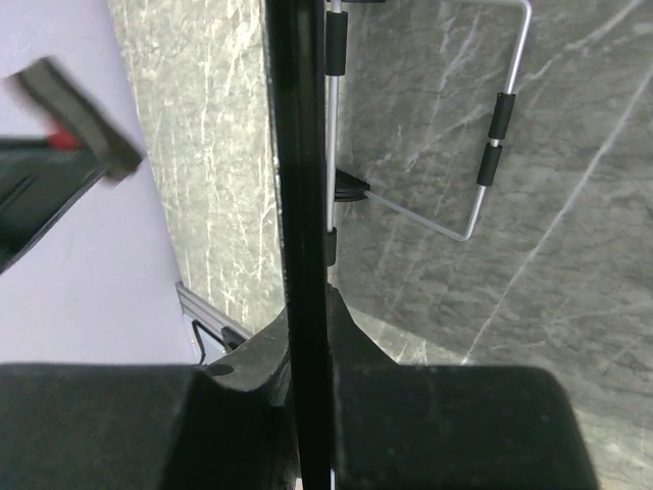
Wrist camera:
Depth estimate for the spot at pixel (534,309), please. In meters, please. Approximately 0.28 meters.
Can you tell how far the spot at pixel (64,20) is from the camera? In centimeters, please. 61 centimeters.
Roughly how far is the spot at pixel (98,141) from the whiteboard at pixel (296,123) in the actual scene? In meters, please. Straight line: 0.22 meters.
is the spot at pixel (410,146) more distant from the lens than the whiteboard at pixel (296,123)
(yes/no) Yes
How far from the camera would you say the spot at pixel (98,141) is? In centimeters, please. The depth is 23 centimeters.
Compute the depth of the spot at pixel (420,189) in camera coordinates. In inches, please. Approximately 12 inches.
